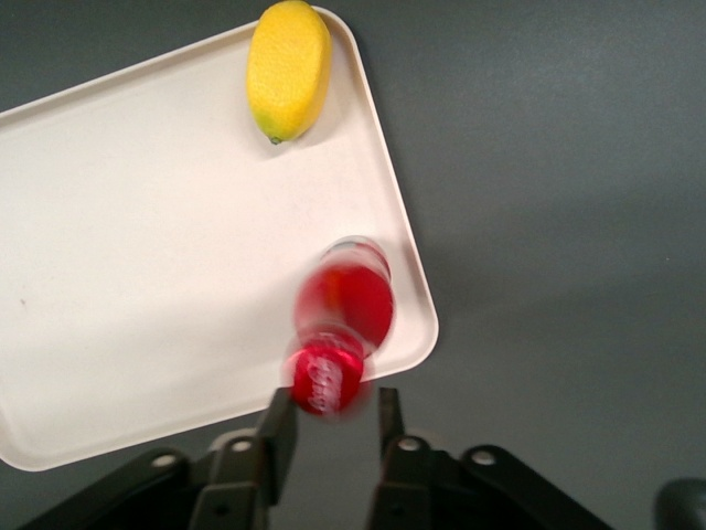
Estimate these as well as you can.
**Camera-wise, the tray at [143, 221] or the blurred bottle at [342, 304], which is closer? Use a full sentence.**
Of the tray at [143, 221] and the blurred bottle at [342, 304], nearest the camera position is the blurred bottle.

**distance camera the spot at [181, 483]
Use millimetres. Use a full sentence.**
The range from the camera to the spot at [181, 483] is 103 millimetres.

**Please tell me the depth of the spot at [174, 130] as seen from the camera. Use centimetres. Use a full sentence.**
Relative to the camera, the spot at [174, 130] sits at a depth of 29.6 centimetres.

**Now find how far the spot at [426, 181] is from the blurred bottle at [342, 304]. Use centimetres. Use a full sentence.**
The distance of the blurred bottle at [342, 304] from the spot at [426, 181] is about 15.6 centimetres.

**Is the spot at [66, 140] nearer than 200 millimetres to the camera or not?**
No.

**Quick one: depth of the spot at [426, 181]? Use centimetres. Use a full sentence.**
The distance between the lens and the spot at [426, 181] is 30.1 centimetres.

